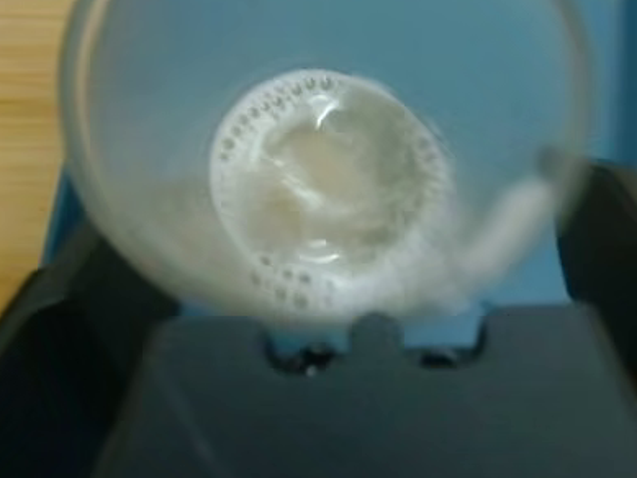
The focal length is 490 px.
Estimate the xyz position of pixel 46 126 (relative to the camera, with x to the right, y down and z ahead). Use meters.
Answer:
(-0.084, -0.035, 0.157)

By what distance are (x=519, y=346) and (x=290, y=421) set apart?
0.082 ft

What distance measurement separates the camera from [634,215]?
0.08 m

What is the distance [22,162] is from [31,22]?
0.154 feet

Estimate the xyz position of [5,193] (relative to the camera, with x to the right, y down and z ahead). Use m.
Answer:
(-0.094, -0.014, 0.155)

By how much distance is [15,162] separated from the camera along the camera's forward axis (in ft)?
0.51

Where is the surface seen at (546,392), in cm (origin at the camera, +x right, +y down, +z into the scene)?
(2.2, 1.5, 4.7)

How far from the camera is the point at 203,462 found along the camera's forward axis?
0.152 feet

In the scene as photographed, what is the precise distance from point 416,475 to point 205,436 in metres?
0.02

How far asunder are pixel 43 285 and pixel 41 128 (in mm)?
95

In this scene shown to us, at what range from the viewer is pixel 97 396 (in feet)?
0.29

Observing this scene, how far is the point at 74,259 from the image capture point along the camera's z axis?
8.7 centimetres

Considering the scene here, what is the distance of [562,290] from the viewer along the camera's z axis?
5.63 inches

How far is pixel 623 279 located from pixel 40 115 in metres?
0.17

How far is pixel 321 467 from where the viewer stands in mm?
45

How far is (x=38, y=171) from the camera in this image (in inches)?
6.11

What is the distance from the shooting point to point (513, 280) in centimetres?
14.4
